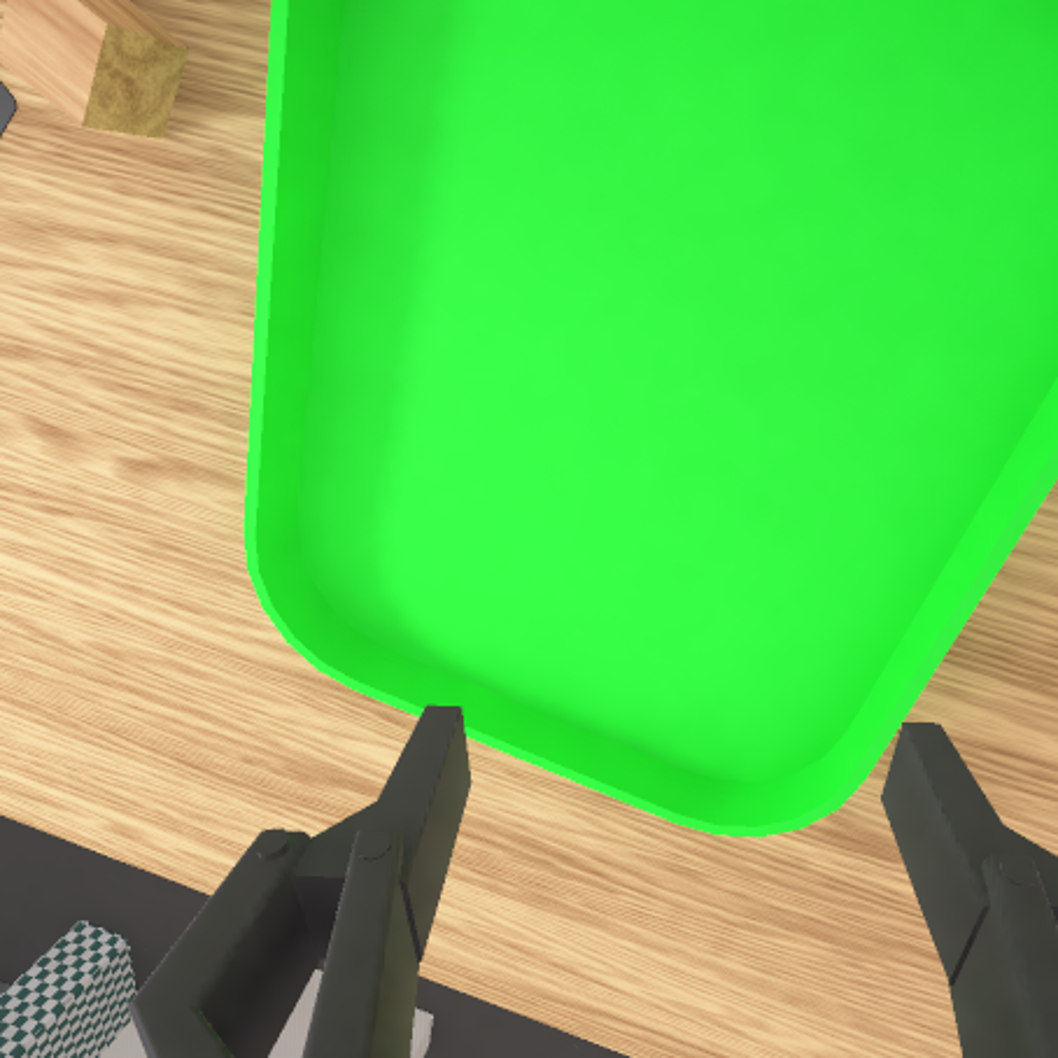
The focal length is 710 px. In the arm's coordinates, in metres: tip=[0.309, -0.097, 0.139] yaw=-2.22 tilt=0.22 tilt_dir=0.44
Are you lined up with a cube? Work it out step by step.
Cube: at (96, 61)
Going straight down, the gripper lands at: (731, 528)
Error right in the image ≈ -0.190 m
Error up in the image ≈ 0.135 m
Image right, in the arm's axes = (cos(yaw), sin(yaw)) = (cos(-2.22), sin(-2.22)) = (-0.605, -0.797)
Image up, in the arm's axes = (-sin(yaw), cos(yaw)) = (0.797, -0.605)
Move = error right × image right + error up × image up = -0.190 × (-0.605, -0.797) + 0.135 × (0.797, -0.605) = (0.223, 0.070) m
Goal = tip + move = (0.309, -0.097) + (0.223, 0.070) = (0.532, -0.027) m
Length of the move = √(0.223² + 0.070²) = 0.234 m
Lined up (within 0.02 m)? 0.234 ≥ 0.02, so no
